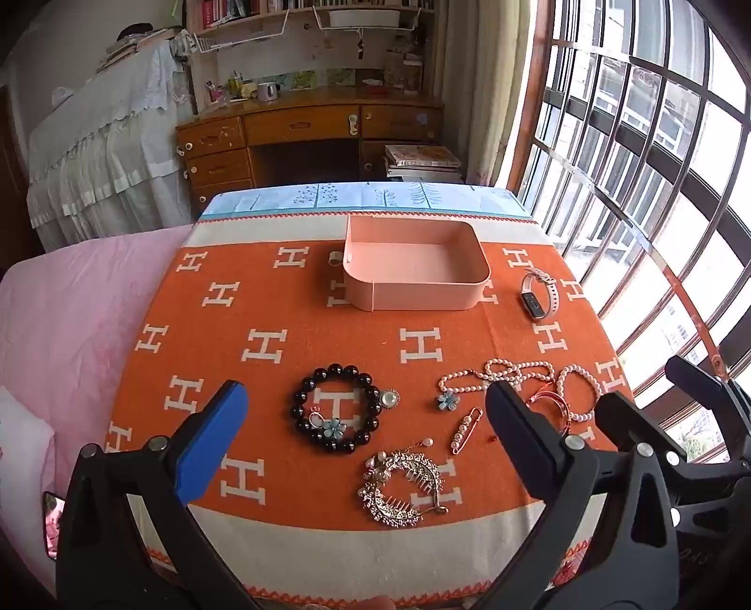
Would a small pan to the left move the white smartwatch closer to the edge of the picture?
Yes.
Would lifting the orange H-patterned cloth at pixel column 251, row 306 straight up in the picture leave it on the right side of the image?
No.
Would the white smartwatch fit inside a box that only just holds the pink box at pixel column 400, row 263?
Yes.
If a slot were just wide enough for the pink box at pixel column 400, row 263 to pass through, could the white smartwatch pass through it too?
Yes.
